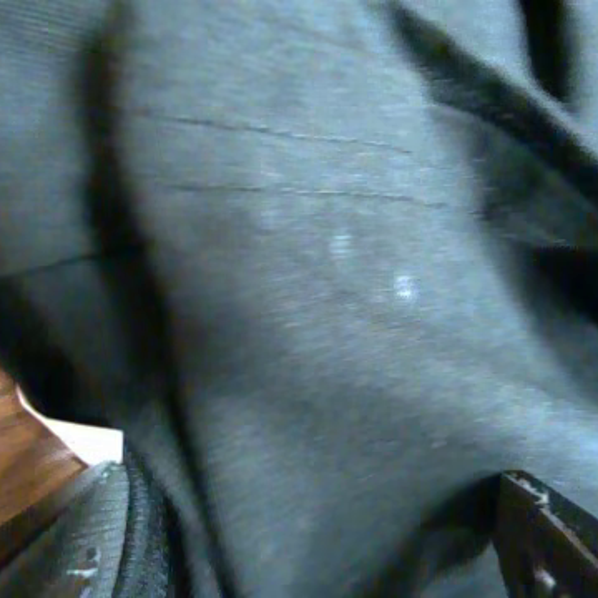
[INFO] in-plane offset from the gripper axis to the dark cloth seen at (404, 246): Right by 2 cm, up by 3 cm.
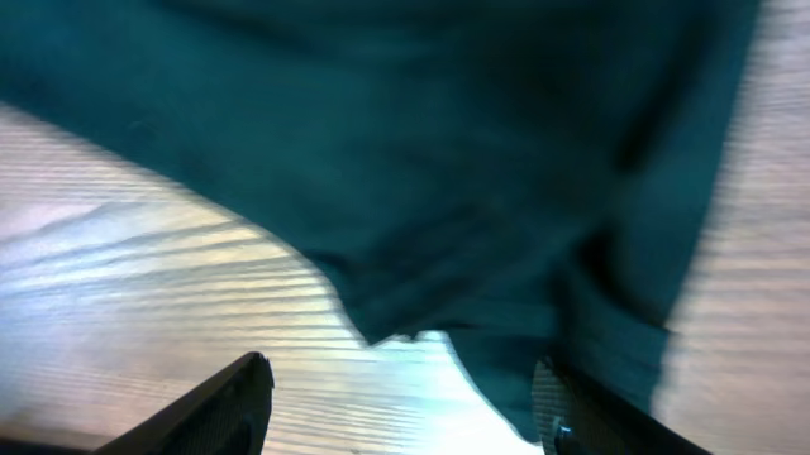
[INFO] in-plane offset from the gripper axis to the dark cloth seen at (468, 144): Right by 3 cm, up by 3 cm.
